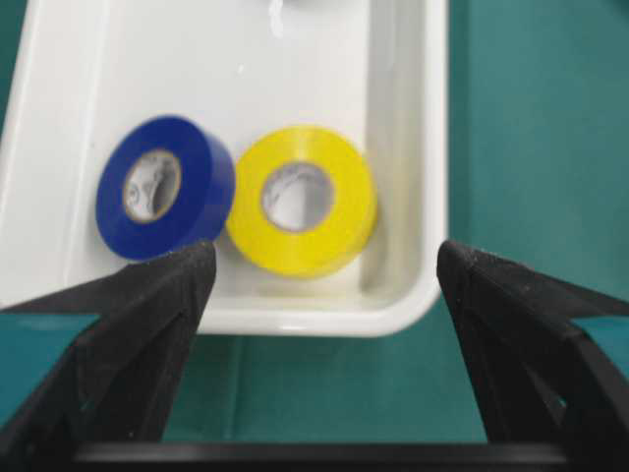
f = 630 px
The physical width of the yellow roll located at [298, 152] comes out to 7 cm.
